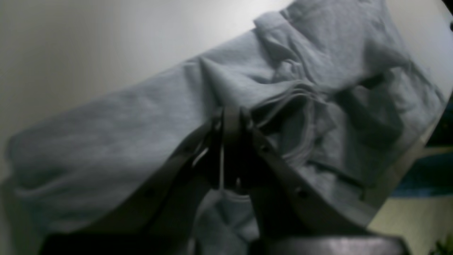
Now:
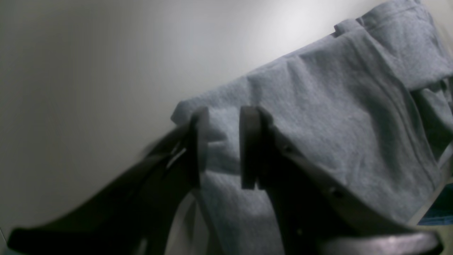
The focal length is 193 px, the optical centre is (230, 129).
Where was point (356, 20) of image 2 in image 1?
[280, 12]
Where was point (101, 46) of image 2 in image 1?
out of view
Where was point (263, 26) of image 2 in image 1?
[157, 30]
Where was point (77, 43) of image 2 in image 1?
out of view
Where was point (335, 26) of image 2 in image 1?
[255, 21]
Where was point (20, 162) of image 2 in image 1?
out of view
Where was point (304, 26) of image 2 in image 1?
[213, 26]
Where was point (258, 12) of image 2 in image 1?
[149, 13]
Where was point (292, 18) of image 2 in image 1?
[196, 17]
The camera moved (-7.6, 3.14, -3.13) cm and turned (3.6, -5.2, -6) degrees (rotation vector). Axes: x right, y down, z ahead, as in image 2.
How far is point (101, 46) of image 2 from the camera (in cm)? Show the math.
Match in image 1: out of view, so can't triangulate
Depth ≈ 16.7 cm
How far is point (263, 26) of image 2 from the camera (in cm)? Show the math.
Match in image 1: (157, 30)
Lens distortion: small
Corrected for the turn = (157, 30) rotated by (-3.6, 5.2, 6) degrees = (188, 41)
Parallax in x = 188 - 263 = -75 px
Pixels from centre = 188 - 230 = -42 px
Depth = (focal length × move right - pixels from centre × move ahead) / parallax = (193 × (-7.6) - (-42) × (-3.13)) / (-75) = (-1466.8 - 131.46) / (-75) = -1598.26 / (-75) = 21.3 cm
